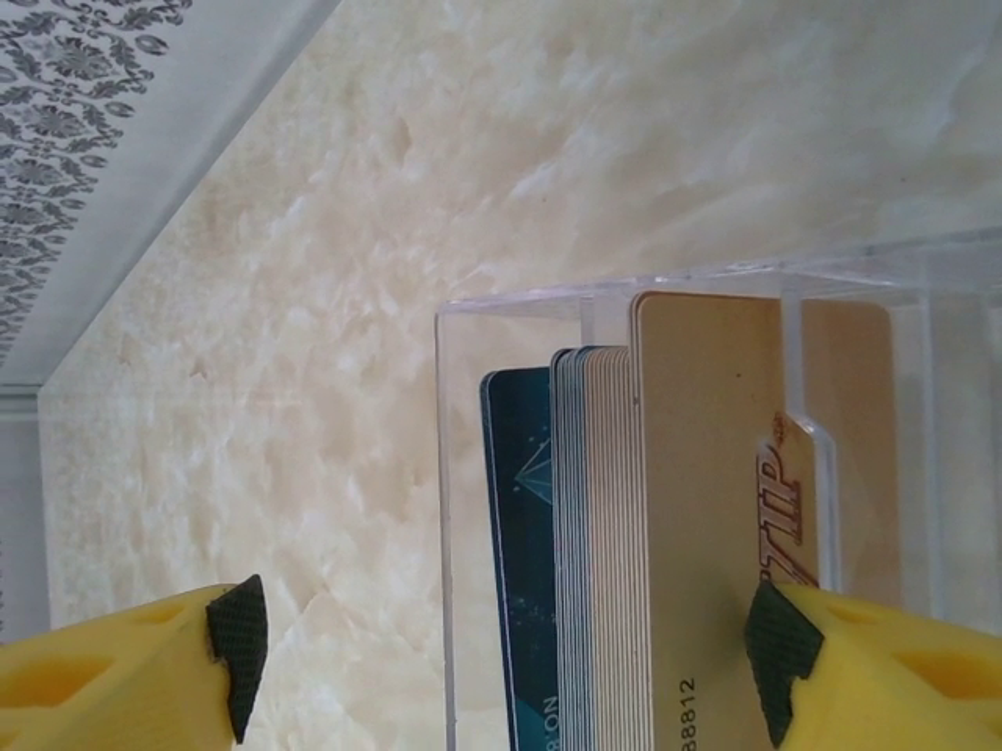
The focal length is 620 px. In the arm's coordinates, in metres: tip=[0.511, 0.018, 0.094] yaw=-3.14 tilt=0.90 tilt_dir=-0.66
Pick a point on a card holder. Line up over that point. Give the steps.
Card holder: at (468, 468)
Going straight down, the gripper lands at: (732, 537)
Offset right in the picture ≈ -0.093 m
Offset up in the picture ≈ 0.011 m
Picture right, in the arm's axes = (cos(yaw), sin(yaw)) = (cos(-3.14), sin(-3.14)) = (-1.000, -0.002)
Picture up, in the arm's axes = (-sin(yaw), cos(yaw)) = (0.002, -1.000)
Move = offset right × picture right + offset up × picture up = -0.093 × (-1.000, -0.002) + 0.011 × (0.002, -1.000) = (0.093, -0.011) m
Target = tip + move = (0.511, 0.018) + (0.093, -0.011) = (0.604, 0.007) m
Distance to move = √(0.093² + (-0.011)²) = 0.094 m
Lined up already (within 0.02 m)? 0.094 ≥ 0.02, so no
